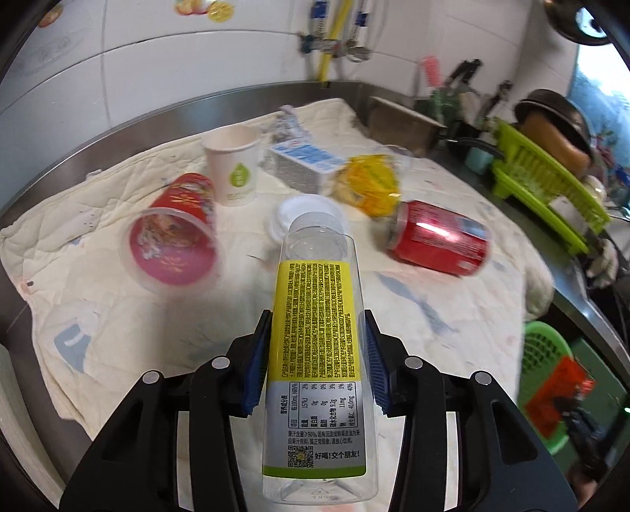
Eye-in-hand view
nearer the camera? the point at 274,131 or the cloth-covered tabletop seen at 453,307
cloth-covered tabletop seen at 453,307
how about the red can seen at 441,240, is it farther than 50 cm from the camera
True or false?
false
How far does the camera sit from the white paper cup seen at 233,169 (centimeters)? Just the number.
23.5
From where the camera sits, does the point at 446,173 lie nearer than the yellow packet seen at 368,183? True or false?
false
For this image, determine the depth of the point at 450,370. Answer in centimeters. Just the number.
17.7
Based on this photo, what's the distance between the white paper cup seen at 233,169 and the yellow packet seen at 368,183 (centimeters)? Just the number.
15.5
